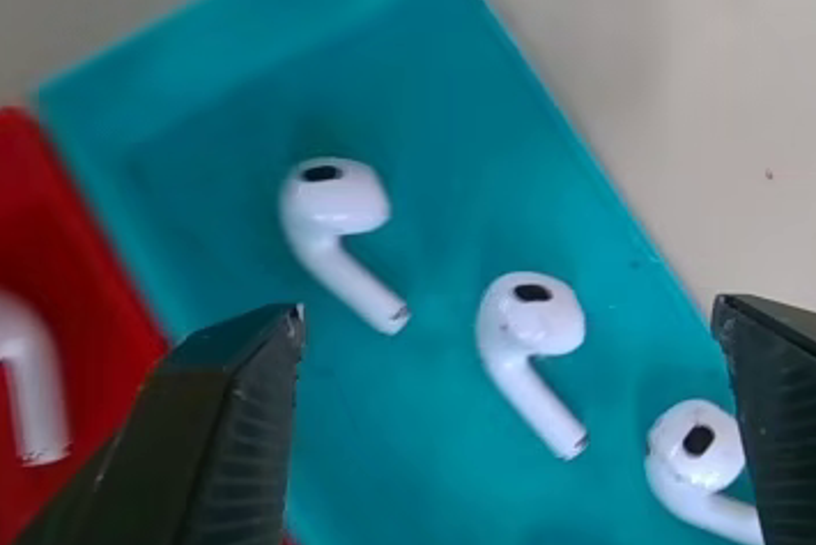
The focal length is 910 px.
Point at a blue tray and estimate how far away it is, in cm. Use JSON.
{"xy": [359, 47], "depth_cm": 17.3}
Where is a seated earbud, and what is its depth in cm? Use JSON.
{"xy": [697, 458], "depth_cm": 16.1}
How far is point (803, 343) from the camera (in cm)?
8.3
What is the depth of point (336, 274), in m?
0.162
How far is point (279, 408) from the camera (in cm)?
9.0
